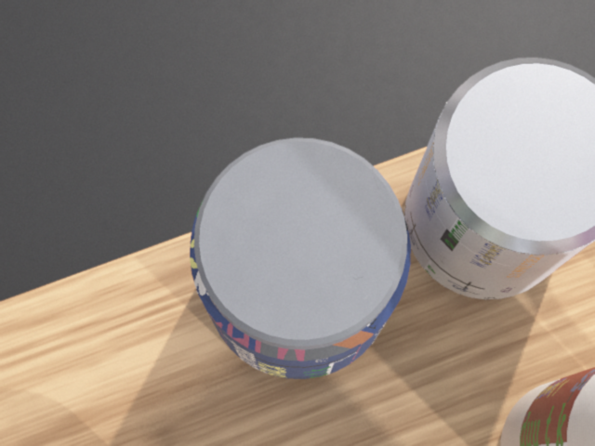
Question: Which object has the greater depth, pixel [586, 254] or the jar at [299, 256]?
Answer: pixel [586, 254]

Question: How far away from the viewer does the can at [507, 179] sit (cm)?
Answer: 37.6cm

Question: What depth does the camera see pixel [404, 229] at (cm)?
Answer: 37.7cm

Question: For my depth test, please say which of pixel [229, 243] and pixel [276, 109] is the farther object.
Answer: pixel [276, 109]

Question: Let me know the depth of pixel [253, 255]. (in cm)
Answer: 37.3cm

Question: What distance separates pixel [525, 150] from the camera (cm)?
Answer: 37.8cm

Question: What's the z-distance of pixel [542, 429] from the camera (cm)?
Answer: 38.7cm

